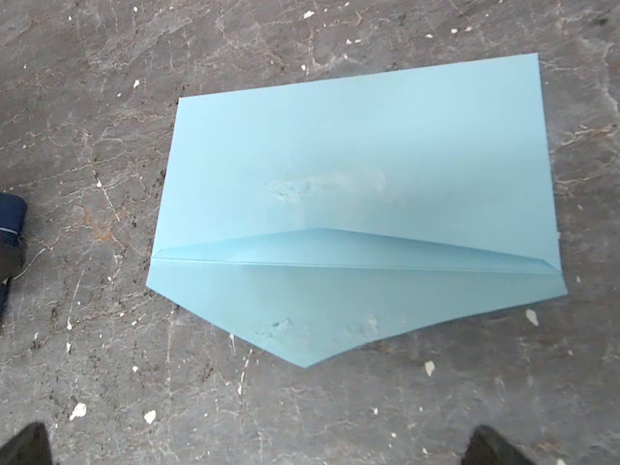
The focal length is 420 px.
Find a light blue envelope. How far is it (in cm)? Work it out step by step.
Location: (358, 211)
Opposite edges: (154, 243), (551, 193)
Size in the image = sqrt((551 - 154)^2 + (243 - 193)^2) = 400 px
True size ≈ 21.9 cm
Distance = focal length * true size / size in the image = 420 * 21.9 / 400 = 23.0 cm
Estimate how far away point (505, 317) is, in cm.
19.4
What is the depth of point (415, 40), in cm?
24.9
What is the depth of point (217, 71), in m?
0.297
